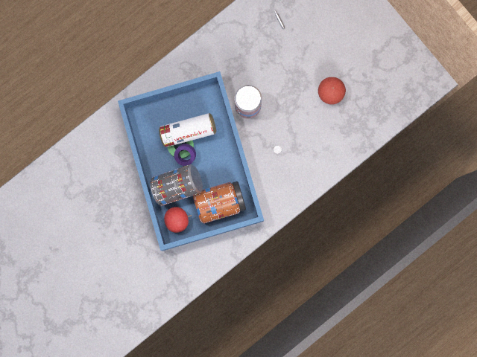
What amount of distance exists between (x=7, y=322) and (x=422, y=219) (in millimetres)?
1183

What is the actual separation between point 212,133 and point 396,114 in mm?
466

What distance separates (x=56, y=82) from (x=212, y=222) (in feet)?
3.56

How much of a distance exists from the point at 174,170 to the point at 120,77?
1.00 meters

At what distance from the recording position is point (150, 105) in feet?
8.68

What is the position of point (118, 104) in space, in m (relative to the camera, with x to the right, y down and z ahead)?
(-0.291, -0.181, 2.573)

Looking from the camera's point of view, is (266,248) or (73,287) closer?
(73,287)

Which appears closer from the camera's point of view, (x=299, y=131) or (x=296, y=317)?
(x=299, y=131)

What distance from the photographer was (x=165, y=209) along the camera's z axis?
262.4 centimetres

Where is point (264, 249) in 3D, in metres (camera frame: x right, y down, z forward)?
(0.086, 0.230, 3.420)

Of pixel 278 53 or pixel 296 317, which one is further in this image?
pixel 296 317

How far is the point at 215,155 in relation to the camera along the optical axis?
2634 millimetres

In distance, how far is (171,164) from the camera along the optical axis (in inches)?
103.66

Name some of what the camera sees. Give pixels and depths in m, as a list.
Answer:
- jar (219, 201): 2.545 m
- can (247, 101): 2.525 m

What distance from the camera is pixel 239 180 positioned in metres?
2.63

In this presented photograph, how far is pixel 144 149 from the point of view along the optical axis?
2.64m

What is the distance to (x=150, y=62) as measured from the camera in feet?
11.39

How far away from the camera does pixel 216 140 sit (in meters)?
2.64
